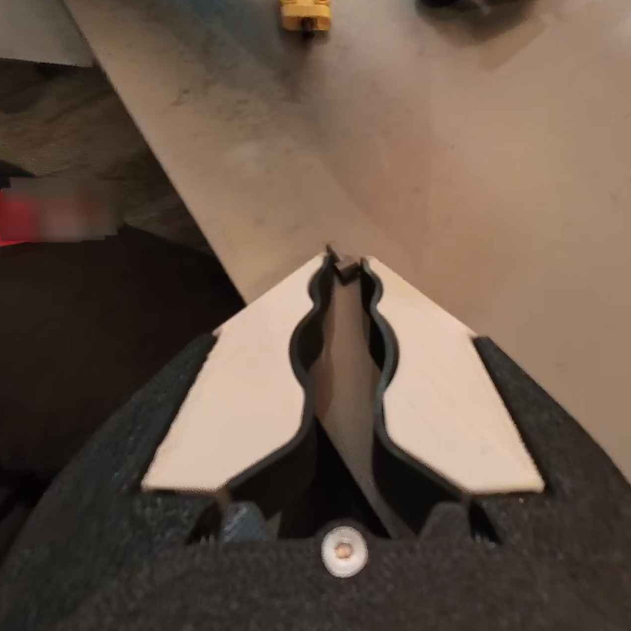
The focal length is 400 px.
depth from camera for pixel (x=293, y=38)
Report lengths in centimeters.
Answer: 18.6
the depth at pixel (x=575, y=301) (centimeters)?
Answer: 15.0
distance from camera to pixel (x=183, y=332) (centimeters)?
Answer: 29.2
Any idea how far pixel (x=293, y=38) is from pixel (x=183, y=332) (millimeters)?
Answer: 196
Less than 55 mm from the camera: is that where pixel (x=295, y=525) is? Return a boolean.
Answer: false
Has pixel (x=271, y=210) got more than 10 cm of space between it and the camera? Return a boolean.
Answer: true
